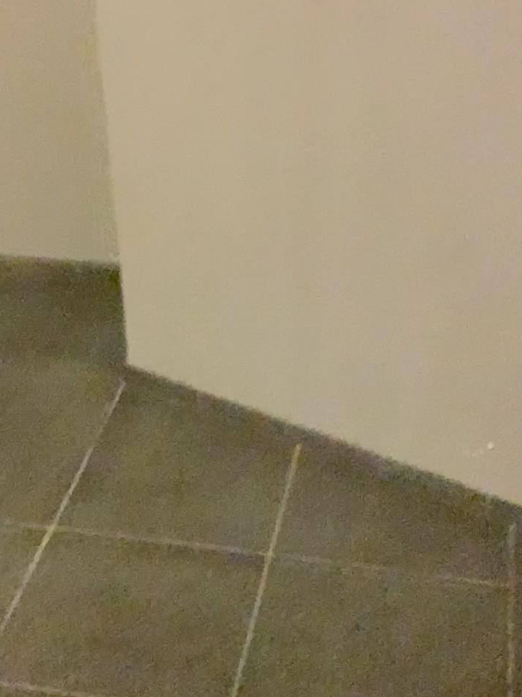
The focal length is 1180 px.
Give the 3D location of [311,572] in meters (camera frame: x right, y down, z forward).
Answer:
(0.13, 0.55, 2.89)

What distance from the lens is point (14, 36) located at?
384cm

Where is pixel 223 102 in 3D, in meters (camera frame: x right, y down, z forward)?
(-0.09, -0.61, 2.99)

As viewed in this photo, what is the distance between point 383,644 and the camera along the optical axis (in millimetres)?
2684

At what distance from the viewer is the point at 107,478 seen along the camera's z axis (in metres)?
3.21

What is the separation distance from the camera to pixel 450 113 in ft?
8.76

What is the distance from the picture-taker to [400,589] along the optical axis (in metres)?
2.84

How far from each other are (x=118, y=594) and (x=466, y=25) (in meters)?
1.51

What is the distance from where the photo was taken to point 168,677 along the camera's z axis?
2588 millimetres

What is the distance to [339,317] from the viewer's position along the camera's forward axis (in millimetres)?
3099

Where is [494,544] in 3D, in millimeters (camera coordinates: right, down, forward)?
(578, 489, 2968)

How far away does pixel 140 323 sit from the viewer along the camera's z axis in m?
3.51

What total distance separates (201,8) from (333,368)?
976 mm

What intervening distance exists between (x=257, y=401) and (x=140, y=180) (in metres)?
0.70

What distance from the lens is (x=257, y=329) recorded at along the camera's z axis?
328 centimetres
